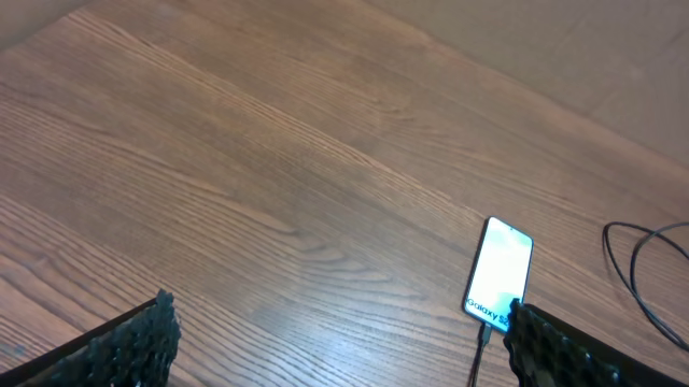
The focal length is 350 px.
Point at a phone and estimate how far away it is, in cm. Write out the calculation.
Pixel: (506, 248)
Edges: (474, 267), (527, 282)
Apparent span = √((527 - 474)² + (282 - 267)²) = 55 px
Real span ≈ 7.9 cm
Depth = focal length · real span / apparent span = 350 · 7.9 / 55 = 50.3 cm
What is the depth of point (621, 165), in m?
0.68
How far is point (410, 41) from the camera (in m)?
0.70
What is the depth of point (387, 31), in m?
0.70
